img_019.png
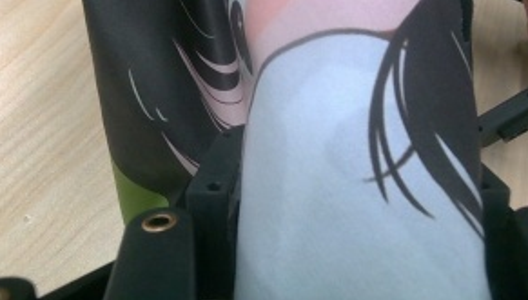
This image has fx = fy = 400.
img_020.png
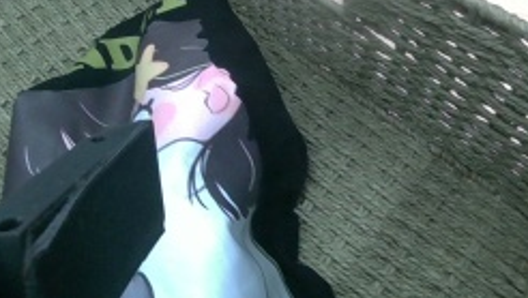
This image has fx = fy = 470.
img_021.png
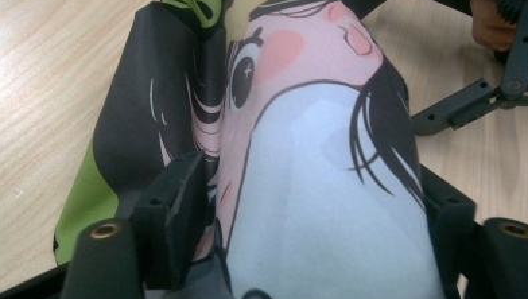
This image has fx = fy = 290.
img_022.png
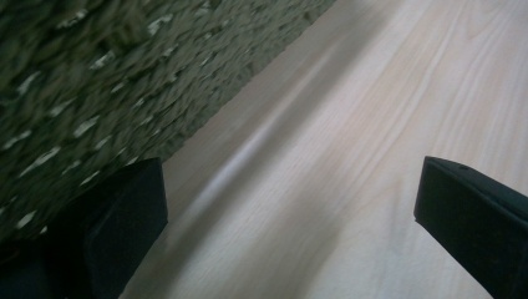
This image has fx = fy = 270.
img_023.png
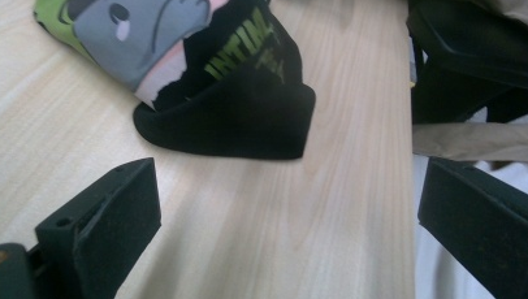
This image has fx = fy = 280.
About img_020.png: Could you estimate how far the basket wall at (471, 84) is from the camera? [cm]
Approximately 19.2 cm.

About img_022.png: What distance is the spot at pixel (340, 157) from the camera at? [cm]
Approximately 13.3 cm.

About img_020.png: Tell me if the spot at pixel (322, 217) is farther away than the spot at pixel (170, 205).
Yes.

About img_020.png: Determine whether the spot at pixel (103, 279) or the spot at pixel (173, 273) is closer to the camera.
The spot at pixel (103, 279).

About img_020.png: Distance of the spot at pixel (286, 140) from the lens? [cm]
Approximately 23.3 cm.

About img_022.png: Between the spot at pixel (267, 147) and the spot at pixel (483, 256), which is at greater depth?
The spot at pixel (267, 147).

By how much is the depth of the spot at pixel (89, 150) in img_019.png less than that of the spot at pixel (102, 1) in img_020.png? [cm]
14.8 cm.

